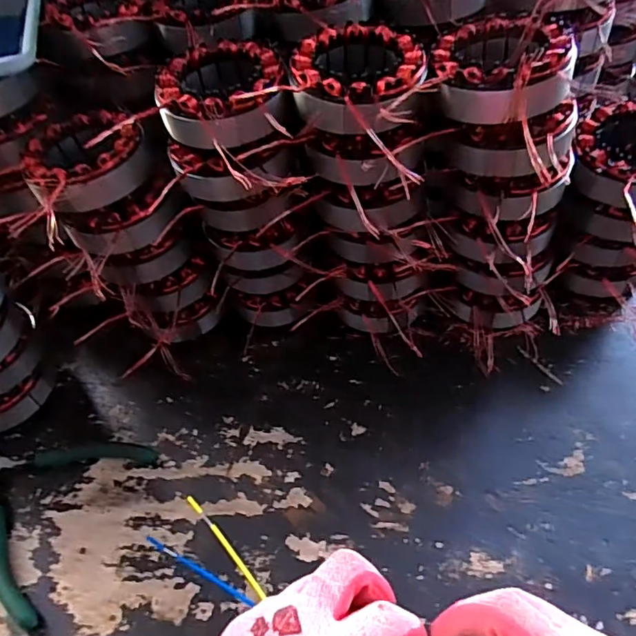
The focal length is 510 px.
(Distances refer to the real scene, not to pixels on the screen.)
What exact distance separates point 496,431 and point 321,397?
142mm

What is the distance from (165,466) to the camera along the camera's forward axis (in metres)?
0.40

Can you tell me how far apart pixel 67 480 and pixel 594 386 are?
42.8cm

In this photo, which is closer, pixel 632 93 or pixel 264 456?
pixel 264 456

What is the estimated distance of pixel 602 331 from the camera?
44.7cm

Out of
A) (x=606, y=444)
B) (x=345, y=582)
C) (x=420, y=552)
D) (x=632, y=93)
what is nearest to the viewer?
(x=345, y=582)

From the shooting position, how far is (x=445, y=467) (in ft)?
1.27

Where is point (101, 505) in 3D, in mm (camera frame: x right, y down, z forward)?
(-165, 142, 388)

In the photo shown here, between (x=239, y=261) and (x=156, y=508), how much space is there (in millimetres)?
201

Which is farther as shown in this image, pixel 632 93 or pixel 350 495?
pixel 632 93

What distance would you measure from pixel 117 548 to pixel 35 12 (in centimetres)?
39.9

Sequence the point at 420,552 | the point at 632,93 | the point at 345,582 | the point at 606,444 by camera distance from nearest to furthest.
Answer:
the point at 345,582
the point at 420,552
the point at 606,444
the point at 632,93

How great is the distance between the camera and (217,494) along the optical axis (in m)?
0.38

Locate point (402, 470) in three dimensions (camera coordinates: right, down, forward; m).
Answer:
(0.064, 0.115, 0.387)

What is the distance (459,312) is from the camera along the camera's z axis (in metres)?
0.46

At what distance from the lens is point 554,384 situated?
42.1cm

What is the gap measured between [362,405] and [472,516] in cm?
11.7

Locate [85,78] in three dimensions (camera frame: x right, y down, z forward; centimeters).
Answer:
(-18.5, -19.1, 40.8)

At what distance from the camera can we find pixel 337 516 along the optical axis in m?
0.37

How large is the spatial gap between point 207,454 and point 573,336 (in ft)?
1.07

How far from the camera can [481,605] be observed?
236mm

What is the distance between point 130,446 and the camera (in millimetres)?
419

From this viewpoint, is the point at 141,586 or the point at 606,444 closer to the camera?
the point at 141,586
